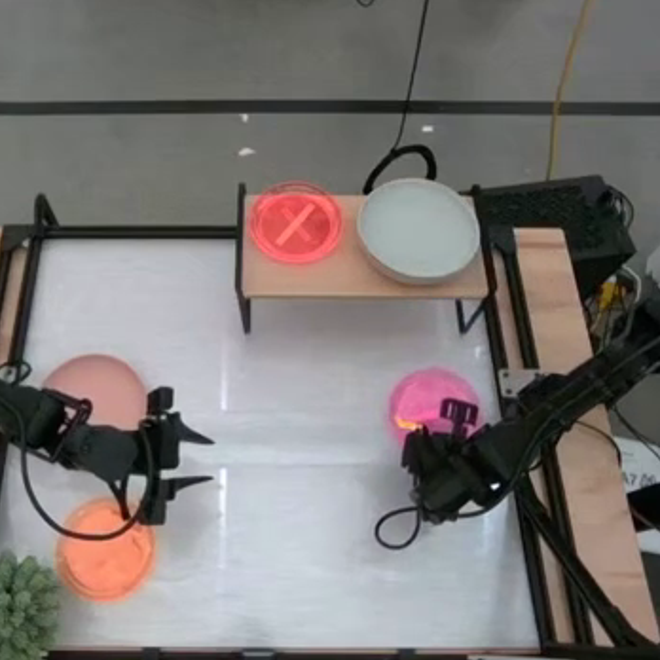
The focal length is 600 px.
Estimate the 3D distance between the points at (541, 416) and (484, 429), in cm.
7.3
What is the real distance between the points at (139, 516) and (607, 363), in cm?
59.4
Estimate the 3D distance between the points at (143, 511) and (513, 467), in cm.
46.7
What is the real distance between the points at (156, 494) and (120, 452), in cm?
12.0
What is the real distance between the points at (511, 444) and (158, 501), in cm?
44.7
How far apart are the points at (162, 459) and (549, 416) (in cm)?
46.6
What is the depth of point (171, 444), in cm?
75.5
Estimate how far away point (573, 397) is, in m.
0.70
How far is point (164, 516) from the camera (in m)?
0.78
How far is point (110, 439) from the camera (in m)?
0.70
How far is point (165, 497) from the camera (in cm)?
79.5
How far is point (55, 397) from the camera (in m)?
0.75
